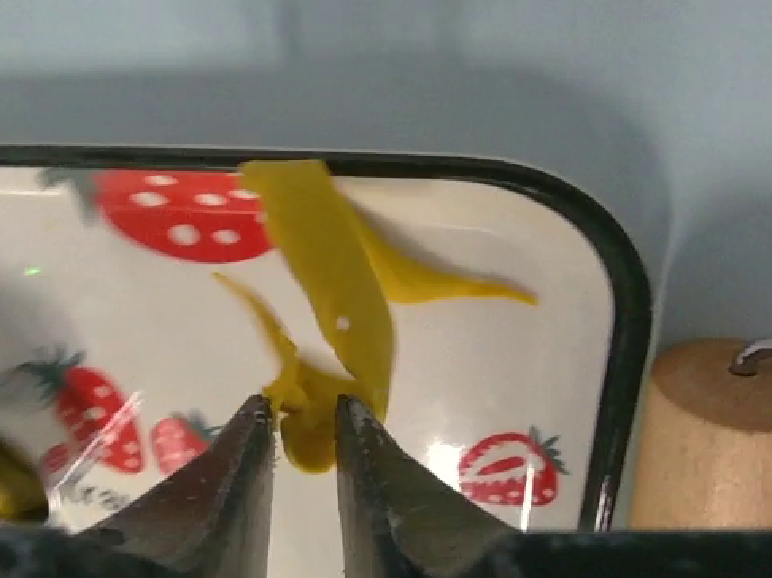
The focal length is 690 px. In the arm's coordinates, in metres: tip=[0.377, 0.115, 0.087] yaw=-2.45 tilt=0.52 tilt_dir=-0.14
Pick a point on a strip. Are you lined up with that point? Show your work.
Strip: pixel (334, 289)
Where the gripper would land: (303, 410)
Error right in the image ≈ 0.003 m
Error up in the image ≈ 0.024 m
Image right, in the arm's axes = (cos(yaw), sin(yaw)) = (cos(-2.45), sin(-2.45)) = (-0.770, -0.638)
Image up, in the arm's axes = (-sin(yaw), cos(yaw)) = (0.638, -0.770)
Move = error right × image right + error up × image up = 0.003 × (-0.770, -0.638) + 0.024 × (0.638, -0.770) = (0.013, -0.020) m
Goal = tip + move = (0.377, 0.115) + (0.013, -0.020) = (0.390, 0.095) m
Length of the move = √(0.013² + (-0.020)²) = 0.024 m
Lined up (within 0.02 m)? 0.024 ≥ 0.02, so no
